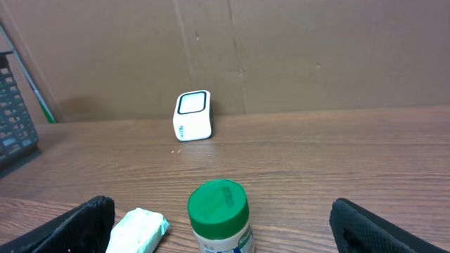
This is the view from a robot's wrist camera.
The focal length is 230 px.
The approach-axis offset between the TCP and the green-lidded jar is 11.3cm.
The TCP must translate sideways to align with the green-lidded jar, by 0.6cm to the left.
